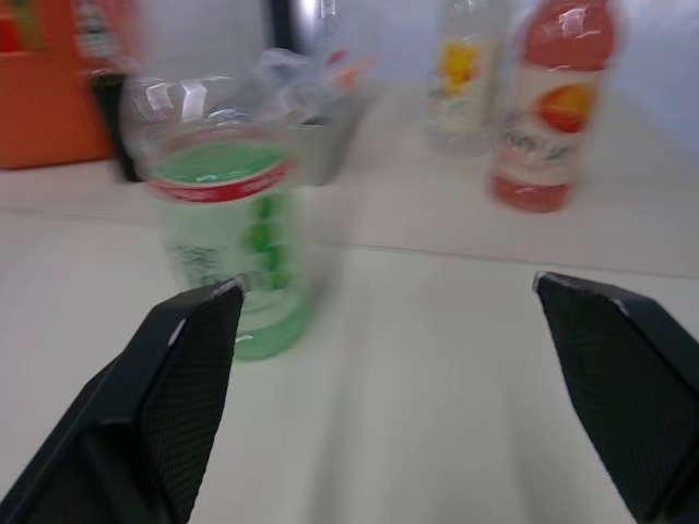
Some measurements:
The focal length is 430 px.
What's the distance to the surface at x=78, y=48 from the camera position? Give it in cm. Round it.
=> 34 cm from the camera.
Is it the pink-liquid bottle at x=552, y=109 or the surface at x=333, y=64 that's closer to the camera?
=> The pink-liquid bottle at x=552, y=109 is nearer the lens.
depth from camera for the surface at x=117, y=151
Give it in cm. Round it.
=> I'd say 35 cm.
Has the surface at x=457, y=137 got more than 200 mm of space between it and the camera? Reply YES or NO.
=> YES.
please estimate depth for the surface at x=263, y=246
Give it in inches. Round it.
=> It's about 7 in away.
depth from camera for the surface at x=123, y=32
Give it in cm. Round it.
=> Estimated at 33 cm.
